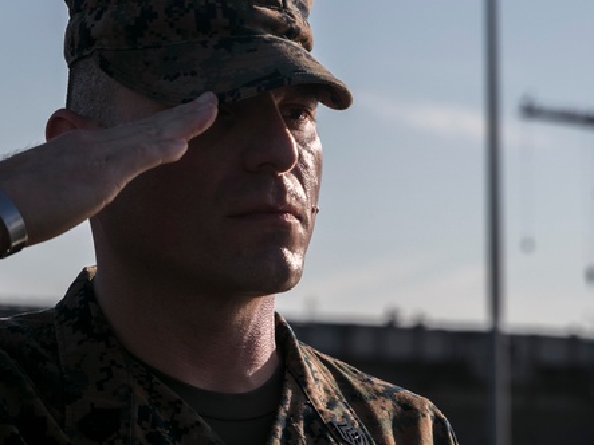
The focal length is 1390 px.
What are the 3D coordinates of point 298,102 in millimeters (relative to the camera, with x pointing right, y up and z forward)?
(2, 210, 2441)

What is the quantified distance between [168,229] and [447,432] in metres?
0.73

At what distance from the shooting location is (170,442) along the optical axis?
2.26 meters

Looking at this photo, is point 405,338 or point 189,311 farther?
point 405,338

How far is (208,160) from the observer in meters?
2.32

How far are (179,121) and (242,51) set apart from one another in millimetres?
290

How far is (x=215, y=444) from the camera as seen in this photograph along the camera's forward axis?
2307 mm

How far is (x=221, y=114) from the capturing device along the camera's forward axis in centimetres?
235

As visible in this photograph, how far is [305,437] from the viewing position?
240 cm

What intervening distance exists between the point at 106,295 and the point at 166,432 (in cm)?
32

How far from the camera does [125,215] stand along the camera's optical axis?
7.79ft

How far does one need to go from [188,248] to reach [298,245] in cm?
19

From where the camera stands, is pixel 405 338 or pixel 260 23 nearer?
pixel 260 23

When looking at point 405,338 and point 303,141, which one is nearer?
point 303,141

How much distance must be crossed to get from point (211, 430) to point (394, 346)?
29853 mm

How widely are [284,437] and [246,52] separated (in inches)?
26.0

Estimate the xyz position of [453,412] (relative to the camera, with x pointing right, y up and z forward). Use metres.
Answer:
(3.75, -4.56, 33.67)

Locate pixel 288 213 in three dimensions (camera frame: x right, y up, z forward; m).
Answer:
(-0.01, 0.01, 2.35)

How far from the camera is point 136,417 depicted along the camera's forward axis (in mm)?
2269

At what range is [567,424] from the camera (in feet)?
116

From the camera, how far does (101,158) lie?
6.64ft
